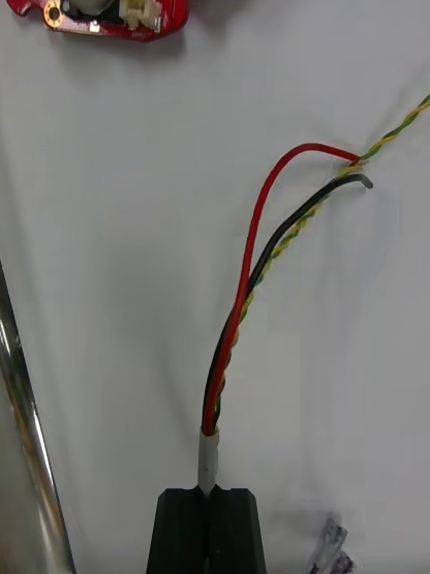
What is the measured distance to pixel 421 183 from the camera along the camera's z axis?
0.394ft

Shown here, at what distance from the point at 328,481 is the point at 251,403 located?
0.042 metres

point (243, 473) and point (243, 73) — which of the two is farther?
point (243, 473)

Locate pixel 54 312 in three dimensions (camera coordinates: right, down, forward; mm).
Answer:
(-53, 9, 133)

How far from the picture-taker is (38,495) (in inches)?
5.70

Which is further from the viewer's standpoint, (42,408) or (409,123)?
(42,408)

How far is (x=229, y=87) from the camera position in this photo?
0.378 feet

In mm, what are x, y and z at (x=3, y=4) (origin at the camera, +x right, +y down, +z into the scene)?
(-57, -77, 112)

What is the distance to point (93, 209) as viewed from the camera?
0.408 ft

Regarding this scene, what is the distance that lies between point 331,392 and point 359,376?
0.011 m

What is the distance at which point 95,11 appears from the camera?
0.343ft

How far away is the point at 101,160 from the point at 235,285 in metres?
0.055

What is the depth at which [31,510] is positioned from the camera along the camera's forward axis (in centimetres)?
14.2

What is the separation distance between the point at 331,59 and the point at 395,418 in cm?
11.4

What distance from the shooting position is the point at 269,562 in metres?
0.155

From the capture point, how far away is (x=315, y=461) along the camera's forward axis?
0.472ft

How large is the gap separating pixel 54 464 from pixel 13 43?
13.8 centimetres

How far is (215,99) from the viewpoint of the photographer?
0.381 feet

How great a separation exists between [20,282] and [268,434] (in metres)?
0.098

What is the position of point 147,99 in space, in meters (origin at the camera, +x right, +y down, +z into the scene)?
(-0.019, -0.053, 0.117)
